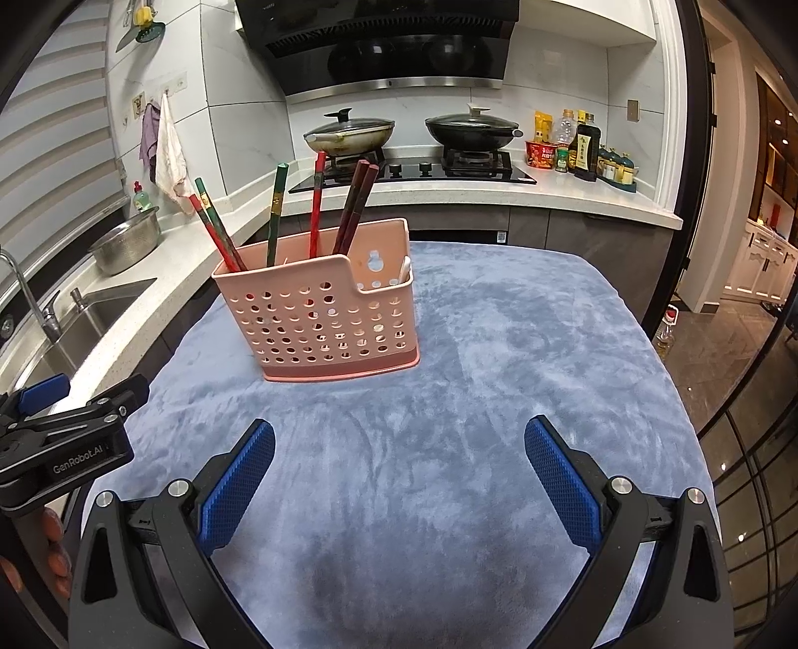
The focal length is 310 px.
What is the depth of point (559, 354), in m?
0.316
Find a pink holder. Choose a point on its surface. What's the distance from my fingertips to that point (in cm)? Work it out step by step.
Where the fingertips would meet: at (403, 420), depth ≈ 12.9 cm
Pink holder: at (333, 316), depth ≈ 27.8 cm
Ahead = object depth - fingertip depth = 27.8 - 12.9 = 14.9 cm
Right of the fingertips ≈ -6.2 cm
Down from the fingertips ≈ -5.3 cm
Distance = √(ahead² + right² + down²) = √(14.9² + (-6.2)² + (-5.3)²) = 17.0 cm
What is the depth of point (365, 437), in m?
0.270
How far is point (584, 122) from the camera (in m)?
0.789
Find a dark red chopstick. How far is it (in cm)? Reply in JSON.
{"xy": [322, 156], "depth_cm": 24.9}
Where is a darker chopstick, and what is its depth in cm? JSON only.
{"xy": [361, 167], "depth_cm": 19.1}
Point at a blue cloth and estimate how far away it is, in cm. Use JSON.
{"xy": [400, 519], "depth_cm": 21.0}
